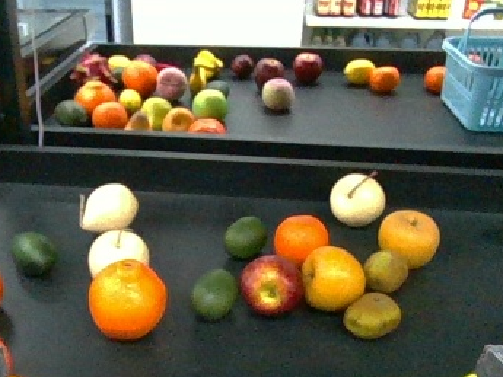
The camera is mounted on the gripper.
- Width of the red apple at 271,281 greater than 100 millimeters? Return a boolean.
- False
- Say how far the red apple at 271,281 is from the lemon at 359,69. (in mm)
- 1111 millimeters.
- The lemon at 359,69 is how far from the camera? (in mm)
- 1638 millimeters.
- What's the depth to the red apple at 271,281? (in mm)
- 737 millimeters.
